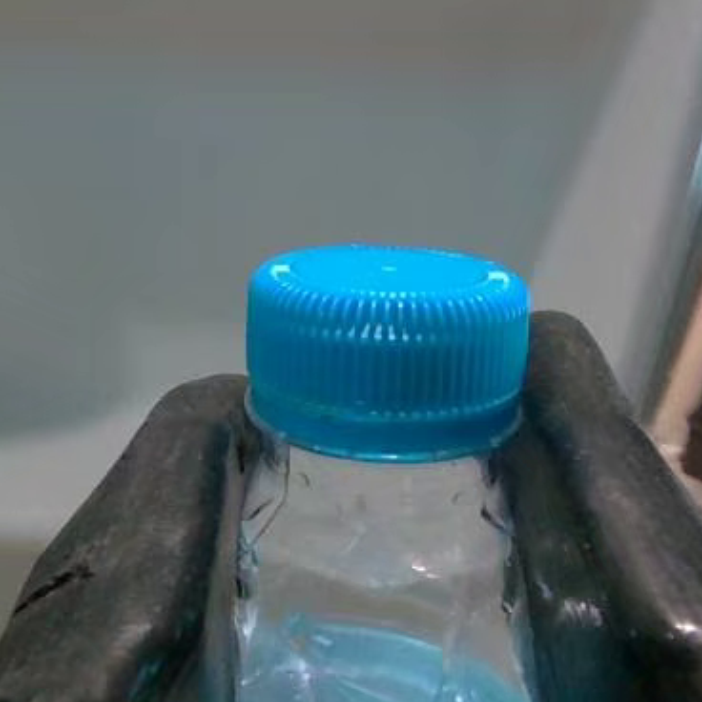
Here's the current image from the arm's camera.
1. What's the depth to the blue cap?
6.9 centimeters
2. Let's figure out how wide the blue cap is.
2.8 centimeters
